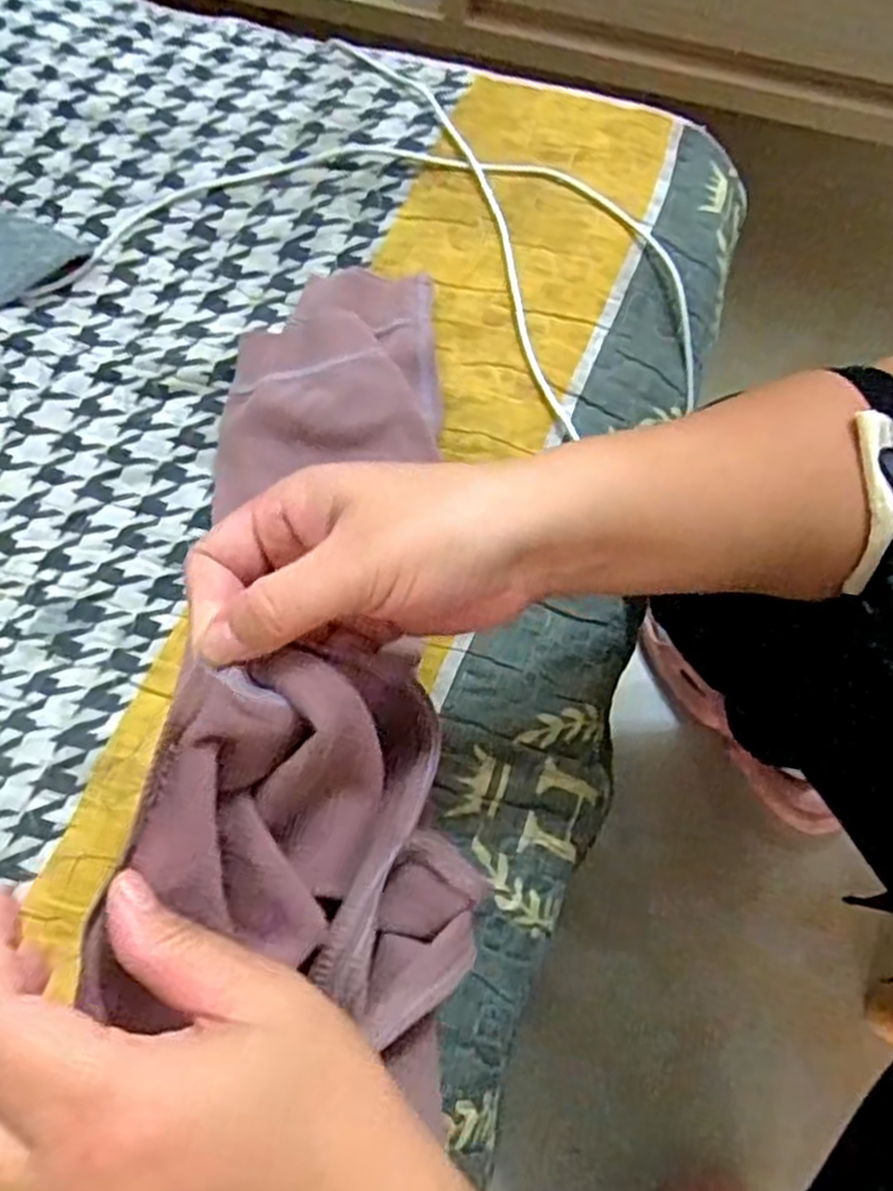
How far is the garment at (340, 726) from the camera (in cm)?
34.3
